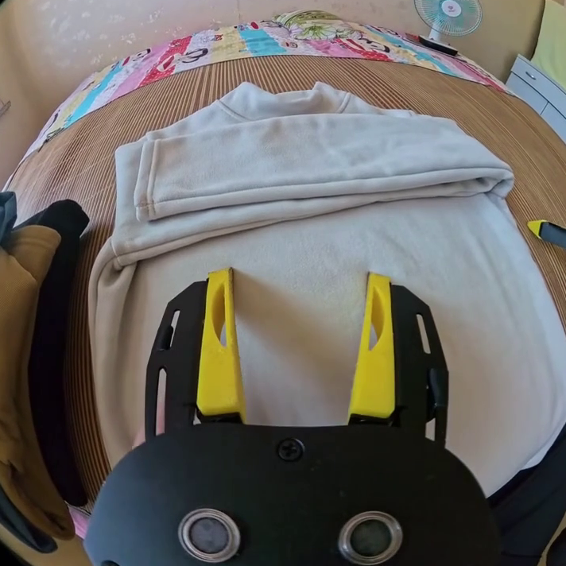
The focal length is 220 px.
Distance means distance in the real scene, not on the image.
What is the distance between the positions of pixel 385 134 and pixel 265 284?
262 mm

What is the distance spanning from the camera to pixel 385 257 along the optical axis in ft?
0.685

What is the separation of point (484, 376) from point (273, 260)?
0.247 meters

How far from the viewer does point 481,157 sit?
20.8cm

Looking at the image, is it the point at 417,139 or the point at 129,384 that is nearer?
the point at 129,384

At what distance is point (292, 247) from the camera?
0.217 metres

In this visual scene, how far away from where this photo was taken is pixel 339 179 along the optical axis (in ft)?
0.717

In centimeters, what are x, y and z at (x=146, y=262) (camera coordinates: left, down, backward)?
(14.8, -2.1, -21.9)

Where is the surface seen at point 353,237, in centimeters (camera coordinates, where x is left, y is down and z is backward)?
(-7.1, -4.7, -21.8)

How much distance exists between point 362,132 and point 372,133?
14 millimetres

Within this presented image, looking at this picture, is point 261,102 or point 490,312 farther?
point 261,102

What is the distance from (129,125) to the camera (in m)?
0.367

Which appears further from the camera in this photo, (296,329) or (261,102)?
(261,102)

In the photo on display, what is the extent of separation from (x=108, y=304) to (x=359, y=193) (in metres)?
0.284

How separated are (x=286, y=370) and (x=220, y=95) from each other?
1.745 feet

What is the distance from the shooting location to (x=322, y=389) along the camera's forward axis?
170 mm

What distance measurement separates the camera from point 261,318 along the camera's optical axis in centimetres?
19.4

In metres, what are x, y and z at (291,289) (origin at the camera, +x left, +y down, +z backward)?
(-0.007, 0.006, -0.202)

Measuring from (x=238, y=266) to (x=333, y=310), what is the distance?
97mm

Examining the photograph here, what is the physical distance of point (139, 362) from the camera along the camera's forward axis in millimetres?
182

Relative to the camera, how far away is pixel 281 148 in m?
0.242
